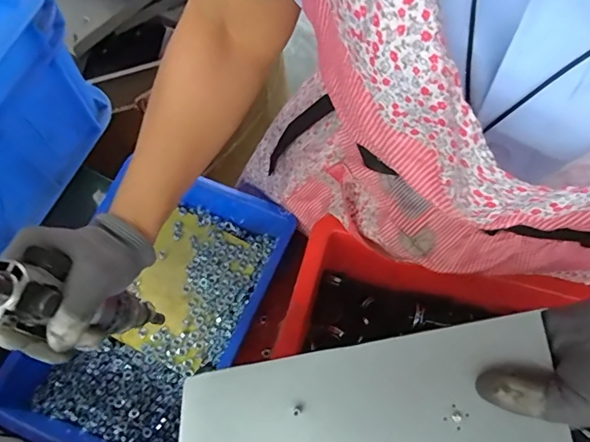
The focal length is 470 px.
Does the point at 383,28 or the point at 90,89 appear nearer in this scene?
the point at 383,28

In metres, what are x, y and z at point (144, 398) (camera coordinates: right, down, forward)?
(-0.160, 0.189, 0.479)

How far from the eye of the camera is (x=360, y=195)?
417mm

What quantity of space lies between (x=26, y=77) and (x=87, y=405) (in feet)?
1.114

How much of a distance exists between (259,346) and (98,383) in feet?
0.585

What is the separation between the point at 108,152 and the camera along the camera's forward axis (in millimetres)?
694

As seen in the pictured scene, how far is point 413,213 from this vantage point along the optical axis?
38.6 centimetres

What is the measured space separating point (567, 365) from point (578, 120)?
6.92 inches

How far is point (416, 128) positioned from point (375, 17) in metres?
0.059

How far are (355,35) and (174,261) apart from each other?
14.52 inches

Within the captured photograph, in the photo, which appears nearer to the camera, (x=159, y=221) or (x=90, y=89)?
(x=159, y=221)

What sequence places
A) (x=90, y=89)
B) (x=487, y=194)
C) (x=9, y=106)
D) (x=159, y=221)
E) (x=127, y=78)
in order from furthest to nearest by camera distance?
(x=127, y=78)
(x=90, y=89)
(x=9, y=106)
(x=159, y=221)
(x=487, y=194)

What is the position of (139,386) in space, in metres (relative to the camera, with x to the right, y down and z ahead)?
(-0.166, 0.177, 0.484)

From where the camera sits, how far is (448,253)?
0.381m

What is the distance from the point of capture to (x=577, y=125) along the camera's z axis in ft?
0.621

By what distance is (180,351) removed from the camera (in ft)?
1.624

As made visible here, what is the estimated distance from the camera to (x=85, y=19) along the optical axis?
0.832 m

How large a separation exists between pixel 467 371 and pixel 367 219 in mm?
155

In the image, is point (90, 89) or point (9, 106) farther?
point (90, 89)

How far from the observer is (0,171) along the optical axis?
0.493 meters

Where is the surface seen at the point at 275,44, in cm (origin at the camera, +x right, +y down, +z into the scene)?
(-1.6, -14.1, 40.3)

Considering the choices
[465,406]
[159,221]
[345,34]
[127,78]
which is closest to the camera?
[345,34]

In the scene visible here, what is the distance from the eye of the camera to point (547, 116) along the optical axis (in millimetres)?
193
